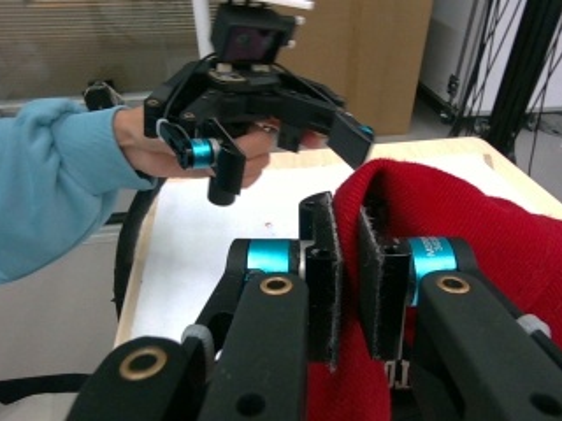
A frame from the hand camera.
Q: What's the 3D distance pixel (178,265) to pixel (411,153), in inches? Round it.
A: It's about 17 inches.
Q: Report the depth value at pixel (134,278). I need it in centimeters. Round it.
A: Pixel (134,278) sits about 42 centimeters away.
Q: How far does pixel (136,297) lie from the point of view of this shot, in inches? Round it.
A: 16 inches or so.
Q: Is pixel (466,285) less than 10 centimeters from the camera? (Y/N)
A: Y
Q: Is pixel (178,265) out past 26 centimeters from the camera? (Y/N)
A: Y
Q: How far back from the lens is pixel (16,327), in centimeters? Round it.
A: Approximately 124 centimeters.
